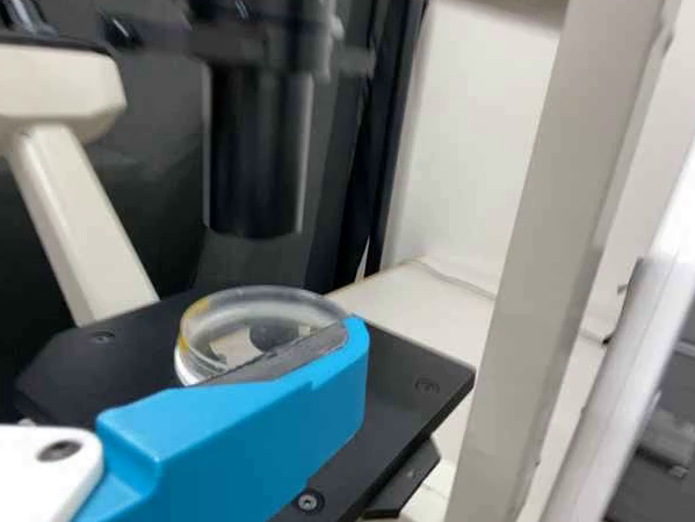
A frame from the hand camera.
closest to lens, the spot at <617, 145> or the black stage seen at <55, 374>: The spot at <617, 145>.
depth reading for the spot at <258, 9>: 19.4 cm.
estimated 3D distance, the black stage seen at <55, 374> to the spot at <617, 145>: 25.0 cm.
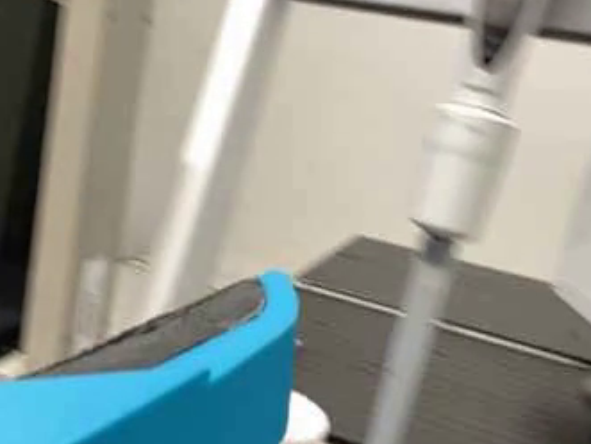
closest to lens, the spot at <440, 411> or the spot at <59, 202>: The spot at <59, 202>.
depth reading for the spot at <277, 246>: 123.3 cm.
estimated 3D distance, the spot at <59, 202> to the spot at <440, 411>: 25.2 cm.
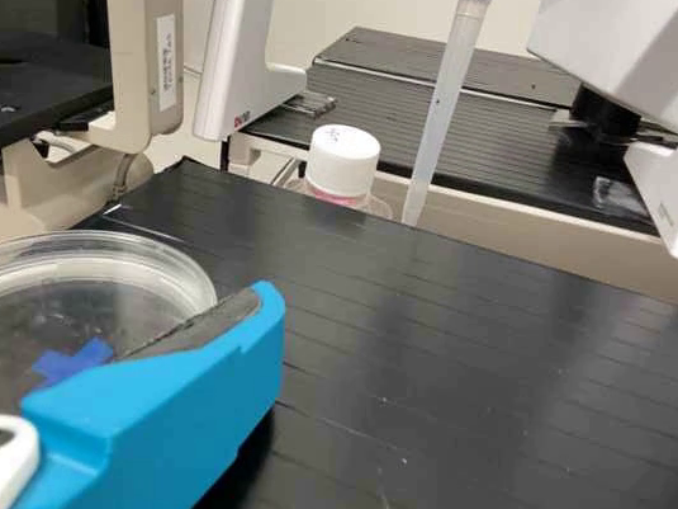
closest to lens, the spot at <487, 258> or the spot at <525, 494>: The spot at <525, 494>.
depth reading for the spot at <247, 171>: 38.0 cm.
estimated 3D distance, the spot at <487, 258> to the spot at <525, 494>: 13.0 cm.
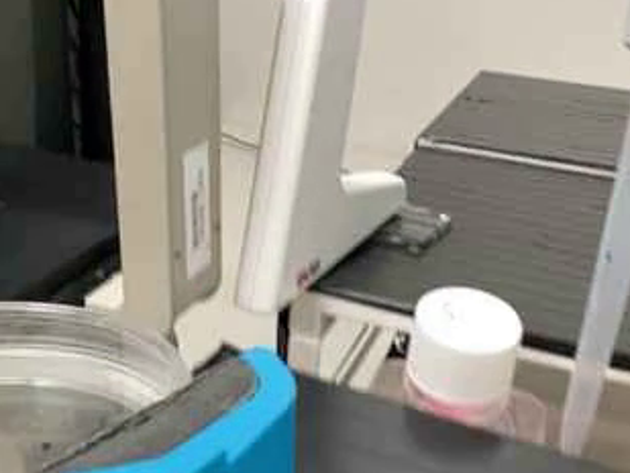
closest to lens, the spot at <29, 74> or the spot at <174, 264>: The spot at <174, 264>.
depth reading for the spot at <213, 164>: 34.9 cm.
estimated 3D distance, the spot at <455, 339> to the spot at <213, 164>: 11.3 cm.
